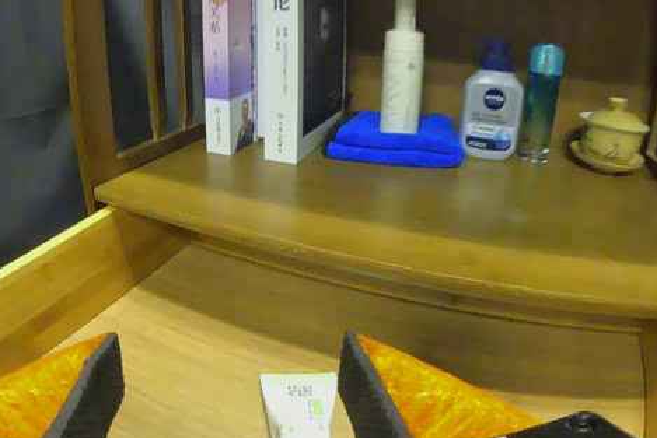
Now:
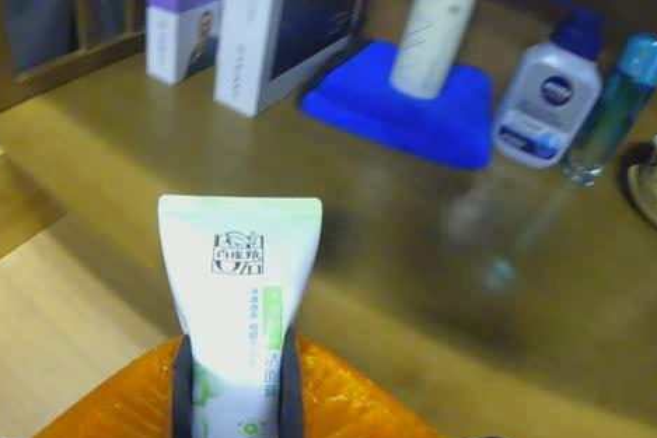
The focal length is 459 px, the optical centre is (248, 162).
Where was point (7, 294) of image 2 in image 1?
[119, 334]
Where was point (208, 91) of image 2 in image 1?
[257, 155]
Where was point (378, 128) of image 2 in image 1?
[384, 154]
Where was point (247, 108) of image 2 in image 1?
[290, 158]
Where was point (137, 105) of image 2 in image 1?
[206, 174]
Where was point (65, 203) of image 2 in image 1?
[193, 225]
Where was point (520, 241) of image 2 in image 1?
[514, 199]
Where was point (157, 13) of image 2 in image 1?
[213, 102]
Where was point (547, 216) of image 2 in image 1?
[524, 184]
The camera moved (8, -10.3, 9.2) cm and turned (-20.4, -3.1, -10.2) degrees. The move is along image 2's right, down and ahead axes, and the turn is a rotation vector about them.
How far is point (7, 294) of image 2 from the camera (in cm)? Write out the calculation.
In image 1: (119, 334)
Lens distortion: too large to triangulate
Depth ~ 30.1 cm
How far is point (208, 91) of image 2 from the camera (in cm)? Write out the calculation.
In image 1: (257, 155)
Lens distortion: too large to triangulate
Depth ~ 34.0 cm
